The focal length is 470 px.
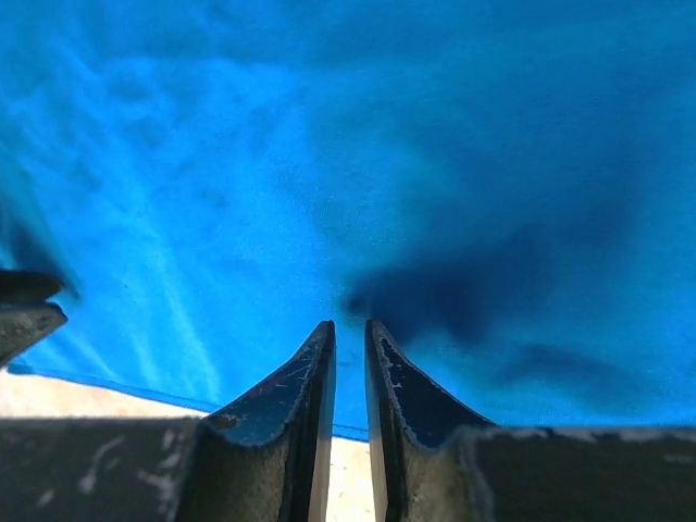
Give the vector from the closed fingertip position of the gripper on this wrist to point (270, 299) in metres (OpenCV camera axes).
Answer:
(-0.029, -0.007, 0.023)

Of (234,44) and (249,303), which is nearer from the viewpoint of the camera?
(234,44)

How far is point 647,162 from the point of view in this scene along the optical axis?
0.311 feet

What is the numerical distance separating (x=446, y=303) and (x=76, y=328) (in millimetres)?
224

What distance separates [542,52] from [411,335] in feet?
0.280

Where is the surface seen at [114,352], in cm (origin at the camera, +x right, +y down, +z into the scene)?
(-12.5, 4.9, 25.5)

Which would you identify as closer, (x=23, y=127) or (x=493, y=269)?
(x=493, y=269)

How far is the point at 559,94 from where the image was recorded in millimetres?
98

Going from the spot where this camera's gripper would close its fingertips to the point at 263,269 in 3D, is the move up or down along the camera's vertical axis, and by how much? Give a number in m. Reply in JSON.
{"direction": "up", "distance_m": 0.019}

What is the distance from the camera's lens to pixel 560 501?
0.029 m

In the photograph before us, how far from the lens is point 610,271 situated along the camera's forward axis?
108mm

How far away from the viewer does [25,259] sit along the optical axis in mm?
259

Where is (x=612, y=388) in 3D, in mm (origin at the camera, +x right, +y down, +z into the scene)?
(70, 34, 120)

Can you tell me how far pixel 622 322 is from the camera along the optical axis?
11.2 cm

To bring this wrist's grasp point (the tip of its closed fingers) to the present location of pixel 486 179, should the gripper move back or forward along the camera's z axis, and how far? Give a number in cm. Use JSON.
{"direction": "back", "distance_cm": 3.6}

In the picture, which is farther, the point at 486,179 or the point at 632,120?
the point at 486,179

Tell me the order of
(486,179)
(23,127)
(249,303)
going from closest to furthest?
(486,179), (249,303), (23,127)

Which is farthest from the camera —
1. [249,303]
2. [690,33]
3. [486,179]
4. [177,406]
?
[177,406]

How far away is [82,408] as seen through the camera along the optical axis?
0.325 metres

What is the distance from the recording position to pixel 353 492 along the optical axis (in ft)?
0.655

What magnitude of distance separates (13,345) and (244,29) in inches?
7.51

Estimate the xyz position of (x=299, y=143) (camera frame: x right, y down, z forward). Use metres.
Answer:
(-0.014, -0.034, 0.136)

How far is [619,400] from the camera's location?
4.76 inches

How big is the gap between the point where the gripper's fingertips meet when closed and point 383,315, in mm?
11

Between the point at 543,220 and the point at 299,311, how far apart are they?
8.9 cm

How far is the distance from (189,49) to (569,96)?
0.107m

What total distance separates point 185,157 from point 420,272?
0.292ft
